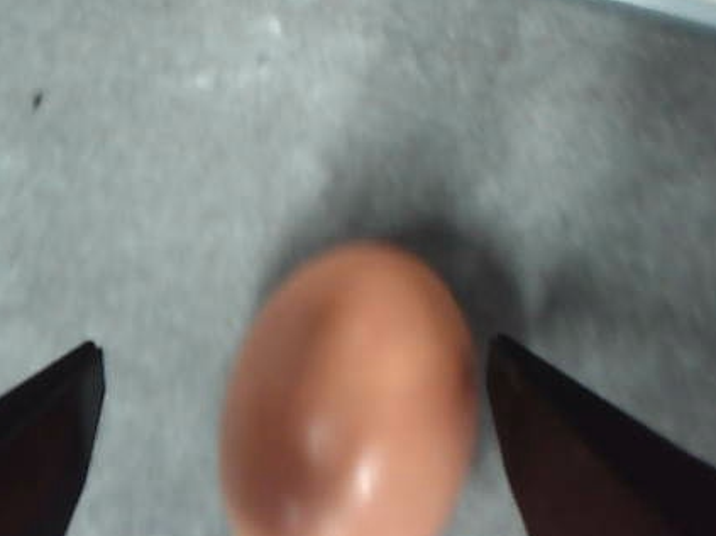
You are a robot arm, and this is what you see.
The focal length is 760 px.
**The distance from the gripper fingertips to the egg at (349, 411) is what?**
0.4 in

